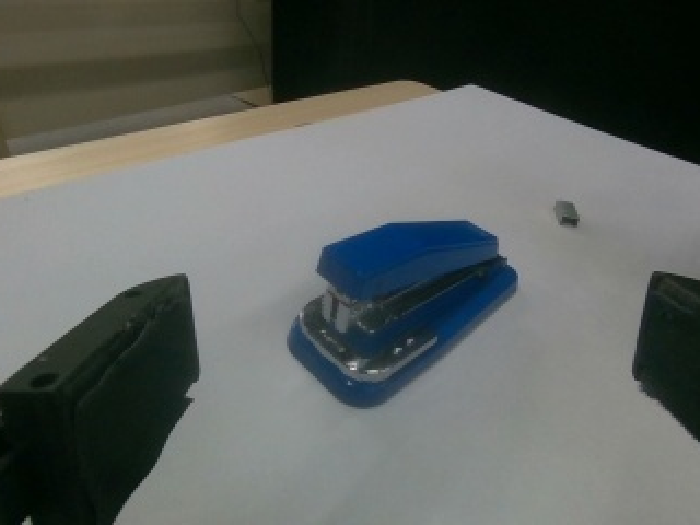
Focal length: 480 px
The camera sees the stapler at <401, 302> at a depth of 21.5 centimetres.
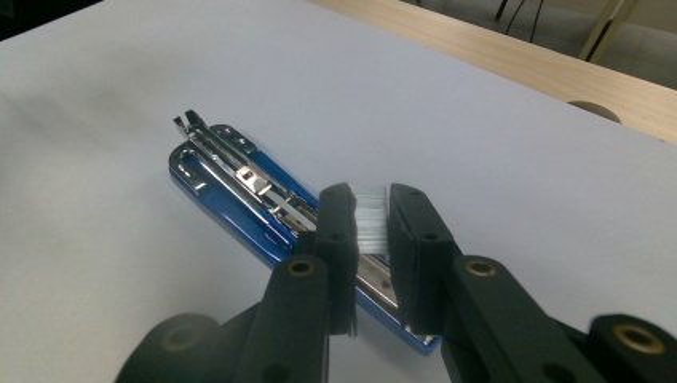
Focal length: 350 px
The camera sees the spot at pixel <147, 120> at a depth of 29.6 centimetres.
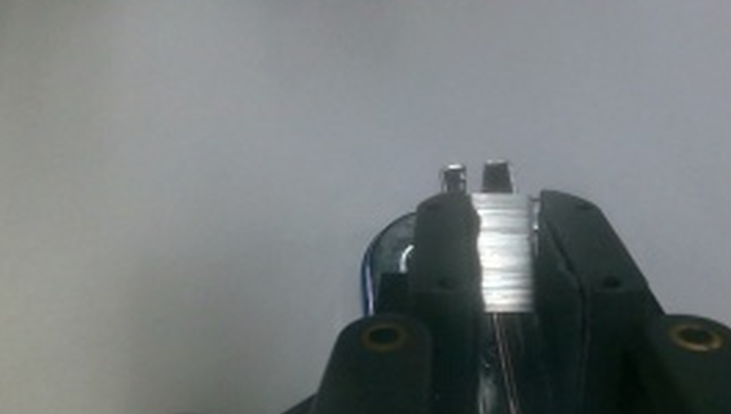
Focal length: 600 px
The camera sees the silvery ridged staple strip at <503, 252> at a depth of 9.2 centimetres.
